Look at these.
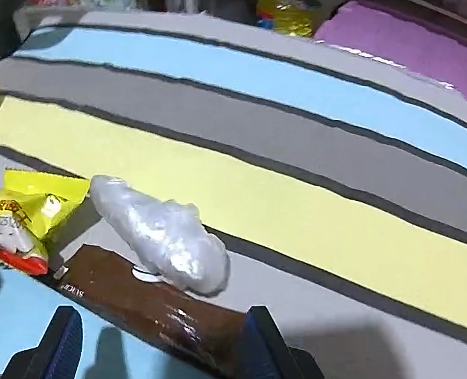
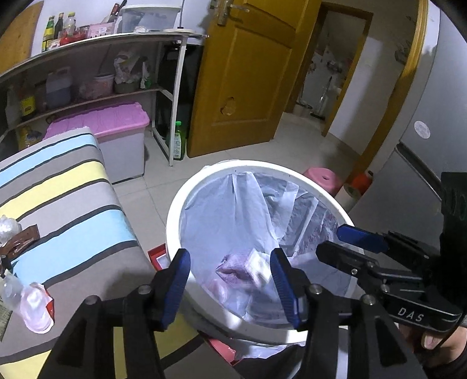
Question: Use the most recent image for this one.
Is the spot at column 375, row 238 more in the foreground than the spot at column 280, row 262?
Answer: nope

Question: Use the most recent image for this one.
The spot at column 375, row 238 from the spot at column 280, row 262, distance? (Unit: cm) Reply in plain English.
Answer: Around 12cm, point to point.

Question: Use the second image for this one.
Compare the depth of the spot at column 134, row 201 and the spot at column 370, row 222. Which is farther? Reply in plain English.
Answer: The spot at column 134, row 201 sits farther back.

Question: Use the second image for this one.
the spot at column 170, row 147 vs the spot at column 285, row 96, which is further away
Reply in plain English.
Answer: It's the spot at column 285, row 96.

